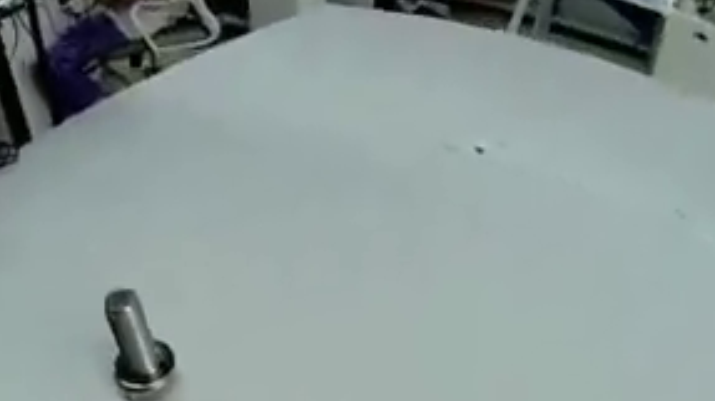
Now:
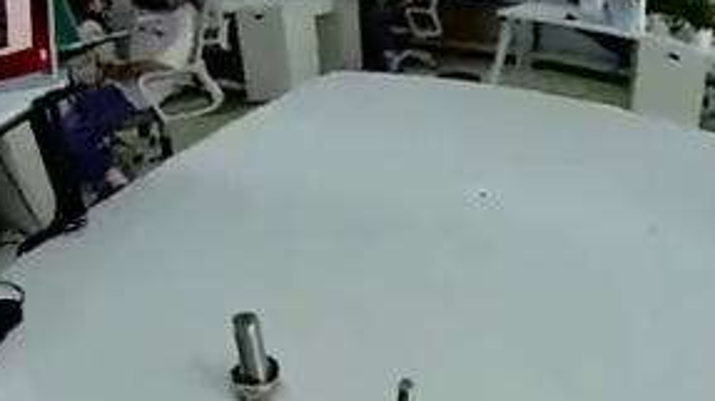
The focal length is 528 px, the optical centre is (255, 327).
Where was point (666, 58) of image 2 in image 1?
[693, 37]
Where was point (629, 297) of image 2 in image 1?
[646, 303]
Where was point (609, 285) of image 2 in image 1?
[623, 284]
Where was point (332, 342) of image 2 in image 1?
[256, 328]
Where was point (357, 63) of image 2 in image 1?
[365, 6]
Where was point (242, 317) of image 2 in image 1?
[119, 296]
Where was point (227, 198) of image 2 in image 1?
[176, 135]
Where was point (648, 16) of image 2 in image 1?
out of view
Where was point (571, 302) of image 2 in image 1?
[575, 302]
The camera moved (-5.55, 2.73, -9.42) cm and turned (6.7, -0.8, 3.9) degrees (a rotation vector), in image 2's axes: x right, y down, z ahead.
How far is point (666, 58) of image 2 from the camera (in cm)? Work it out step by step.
Same point in image 1: (693, 37)
Lens distortion: too large to triangulate
Depth ≈ 185.0 cm
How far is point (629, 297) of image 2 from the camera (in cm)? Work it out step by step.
Same point in image 1: (646, 303)
Lens distortion: too large to triangulate
Depth ≈ 40.9 cm
